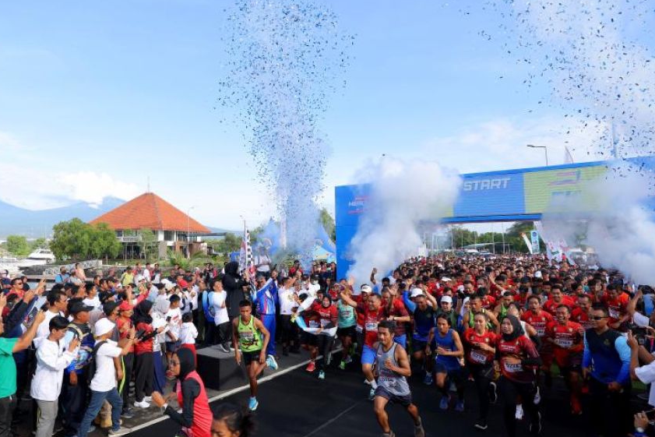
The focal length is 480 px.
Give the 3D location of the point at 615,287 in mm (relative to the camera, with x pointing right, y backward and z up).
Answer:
(5765, -10394, -1384)

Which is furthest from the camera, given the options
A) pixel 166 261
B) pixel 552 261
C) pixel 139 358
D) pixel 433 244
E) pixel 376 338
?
pixel 433 244

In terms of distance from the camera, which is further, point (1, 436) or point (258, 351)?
point (258, 351)

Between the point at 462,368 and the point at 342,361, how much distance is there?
324cm

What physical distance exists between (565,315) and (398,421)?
3079 mm

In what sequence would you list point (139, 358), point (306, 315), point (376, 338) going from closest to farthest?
point (139, 358) → point (376, 338) → point (306, 315)

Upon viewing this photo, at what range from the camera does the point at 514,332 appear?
6.69 metres

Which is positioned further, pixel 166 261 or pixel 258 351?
pixel 166 261

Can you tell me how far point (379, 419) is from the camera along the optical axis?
6304 mm

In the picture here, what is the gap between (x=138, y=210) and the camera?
66807mm

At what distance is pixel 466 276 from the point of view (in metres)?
14.3

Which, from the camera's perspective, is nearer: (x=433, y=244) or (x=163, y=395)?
(x=163, y=395)

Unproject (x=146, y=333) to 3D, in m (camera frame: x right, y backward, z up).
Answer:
(-2.56, -6.64, -1.63)

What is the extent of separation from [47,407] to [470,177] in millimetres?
18014

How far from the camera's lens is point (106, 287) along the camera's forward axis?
10707mm

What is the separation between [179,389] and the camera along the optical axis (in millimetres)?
4343

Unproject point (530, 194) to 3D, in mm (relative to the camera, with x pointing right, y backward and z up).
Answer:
(7669, -19246, 914)

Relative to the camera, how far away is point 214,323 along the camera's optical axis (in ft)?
34.0

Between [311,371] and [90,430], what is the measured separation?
4628 millimetres

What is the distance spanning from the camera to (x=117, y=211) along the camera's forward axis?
6919 centimetres

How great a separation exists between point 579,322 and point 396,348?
424cm

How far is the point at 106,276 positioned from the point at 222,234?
5251 centimetres

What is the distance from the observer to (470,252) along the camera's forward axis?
2569 inches
